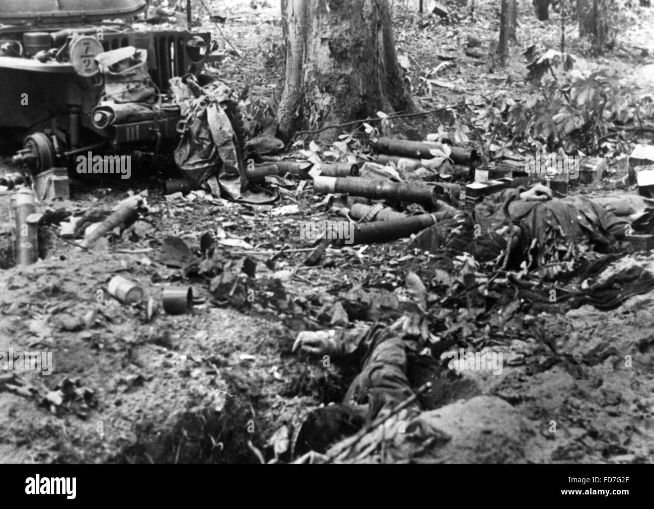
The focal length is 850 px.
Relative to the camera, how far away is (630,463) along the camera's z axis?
333cm

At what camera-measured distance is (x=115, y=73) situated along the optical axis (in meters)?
6.84

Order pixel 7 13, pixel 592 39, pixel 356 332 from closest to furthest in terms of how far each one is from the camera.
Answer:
pixel 356 332
pixel 7 13
pixel 592 39

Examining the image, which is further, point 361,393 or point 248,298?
point 248,298

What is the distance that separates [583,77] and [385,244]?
385 cm

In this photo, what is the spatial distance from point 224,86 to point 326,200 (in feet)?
5.50

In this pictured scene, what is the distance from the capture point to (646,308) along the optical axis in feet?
15.3

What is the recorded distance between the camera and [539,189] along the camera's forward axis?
6059 millimetres

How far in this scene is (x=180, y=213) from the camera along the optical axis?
6707 millimetres

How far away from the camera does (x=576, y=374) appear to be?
4.06m

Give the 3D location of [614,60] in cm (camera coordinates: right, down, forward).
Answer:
(405, -274, 1205)

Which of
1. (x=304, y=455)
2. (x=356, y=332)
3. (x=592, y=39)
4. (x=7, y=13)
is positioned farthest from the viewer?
(x=592, y=39)

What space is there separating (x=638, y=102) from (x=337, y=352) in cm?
565

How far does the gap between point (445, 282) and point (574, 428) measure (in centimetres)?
179

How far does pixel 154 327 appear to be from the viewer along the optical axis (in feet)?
14.4

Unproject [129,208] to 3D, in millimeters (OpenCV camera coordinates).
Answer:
(-1344, -315, 5820)

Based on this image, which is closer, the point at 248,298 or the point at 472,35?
the point at 248,298

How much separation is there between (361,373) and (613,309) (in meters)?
1.56

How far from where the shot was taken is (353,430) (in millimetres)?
3781

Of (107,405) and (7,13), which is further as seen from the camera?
(7,13)

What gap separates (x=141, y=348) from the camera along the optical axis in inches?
166

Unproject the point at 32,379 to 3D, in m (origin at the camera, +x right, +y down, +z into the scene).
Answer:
(-1.31, 0.55, 3.80)

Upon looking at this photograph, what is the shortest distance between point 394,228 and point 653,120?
4000mm
